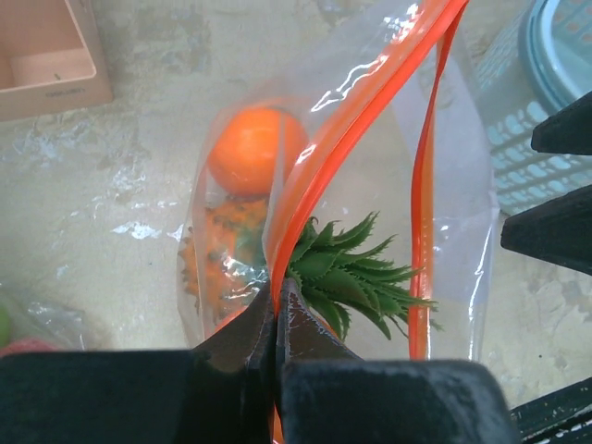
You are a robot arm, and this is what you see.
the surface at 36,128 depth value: 327 millimeters
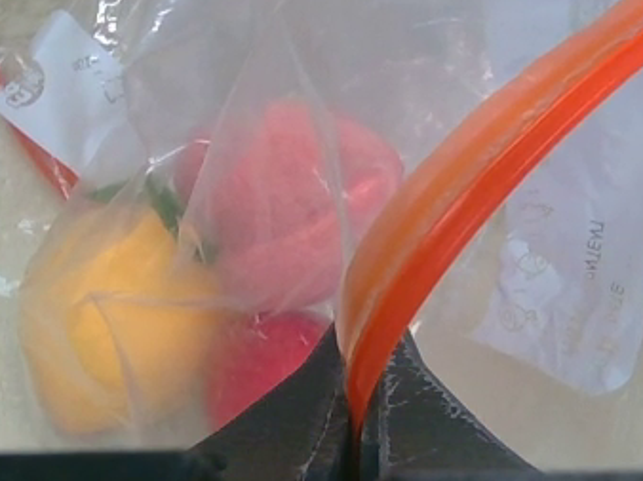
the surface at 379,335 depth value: 106 millimeters
